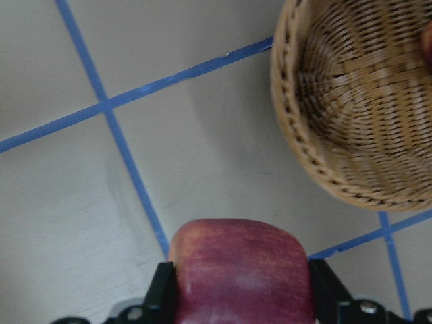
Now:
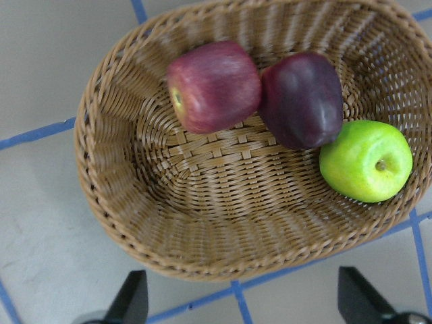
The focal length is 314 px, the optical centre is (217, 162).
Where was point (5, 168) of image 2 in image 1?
[168, 105]
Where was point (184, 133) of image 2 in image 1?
[350, 61]
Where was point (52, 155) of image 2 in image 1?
[214, 91]
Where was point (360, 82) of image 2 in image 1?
out of view
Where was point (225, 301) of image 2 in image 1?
[375, 243]
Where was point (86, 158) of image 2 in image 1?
[284, 79]
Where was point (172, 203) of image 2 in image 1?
[333, 138]
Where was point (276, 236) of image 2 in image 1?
out of view
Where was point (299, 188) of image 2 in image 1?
out of view
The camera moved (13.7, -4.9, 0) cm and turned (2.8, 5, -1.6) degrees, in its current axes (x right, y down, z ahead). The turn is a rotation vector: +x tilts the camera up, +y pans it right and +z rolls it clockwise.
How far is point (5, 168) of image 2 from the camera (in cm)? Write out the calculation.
Match in image 1: (168, 105)
Lens distortion: small
Corrected for the turn = (168, 105) rotated by (-2.8, -5, 1.6) degrees = (141, 118)
Parallax in x = 141 − 5 = 136 px
Pixels from centre = 141 − 217 = -76 px
Depth = (focal length × move right − pixels from centre × move ahead) / parallax = (314 × 13.7 − (-76) × 0) / 136 = (4301.8 − 0) / 136 = 4301.8 / 136 = 31.6 cm
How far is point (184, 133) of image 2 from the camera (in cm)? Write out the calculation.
Match in image 1: (350, 61)
Lens distortion: small
Corrected for the turn = (350, 61) rotated by (-2.8, -5, 1.6) degrees = (320, 84)
Parallax in x = 320 − 184 = 136 px
Pixels from centre = 320 − 217 = 103 px
Depth = (focal length × move right − pixels from centre × move ahead) / parallax = (314 × 13.7 − 103 × 0) / 136 = (4301.8 − 0) / 136 = 4301.8 / 136 = 31.6 cm
